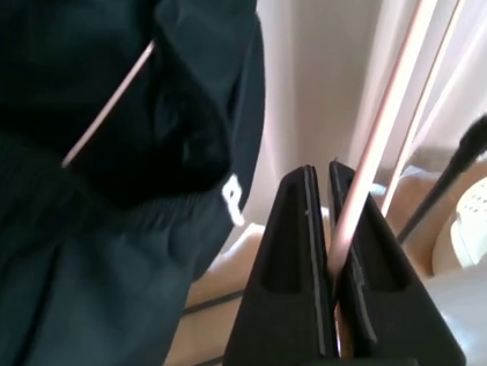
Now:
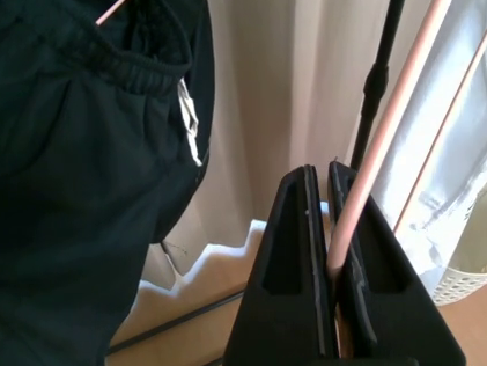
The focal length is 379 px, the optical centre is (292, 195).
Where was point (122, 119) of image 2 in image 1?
[138, 259]
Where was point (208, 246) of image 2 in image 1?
[250, 225]
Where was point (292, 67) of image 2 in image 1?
[359, 70]
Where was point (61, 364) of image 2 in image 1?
out of view
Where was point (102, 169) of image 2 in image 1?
[116, 315]
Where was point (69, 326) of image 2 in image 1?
out of view
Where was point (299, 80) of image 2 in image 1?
[366, 84]
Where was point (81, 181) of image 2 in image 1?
[90, 335]
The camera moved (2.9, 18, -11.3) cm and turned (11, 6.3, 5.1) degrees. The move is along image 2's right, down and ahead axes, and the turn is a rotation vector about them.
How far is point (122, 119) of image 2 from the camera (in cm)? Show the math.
Same point in image 1: (138, 259)
Lens distortion: small
Without the rotation = (138, 259) rotated by (-11, -6.3, -5.1) degrees = (87, 361)
Parallax in y = 361 - 119 = 242 px
Pixels from centre = 361 - 195 = 166 px
Depth = (focal length · move down - pixels from centre · move ahead) / parallax = (379 · 18 - 166 · (-11.3)) / 242 = (6822 - (-1875.8)) / 242 = 8697.8 / 242 = 35.9 cm
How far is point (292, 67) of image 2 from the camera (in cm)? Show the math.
Same point in image 1: (359, 70)
Lens distortion: small
Without the rotation = (359, 70) rotated by (-11, -6.3, -5.1) degrees = (307, 144)
Parallax in y = 144 - 67 = 77 px
Pixels from centre = 144 - 195 = -51 px
Depth = (focal length · move down - pixels from centre · move ahead) / parallax = (379 · 18 - (-51) · (-11.3)) / 77 = (6822 - 576.3) / 77 = 6245.7 / 77 = 81.1 cm
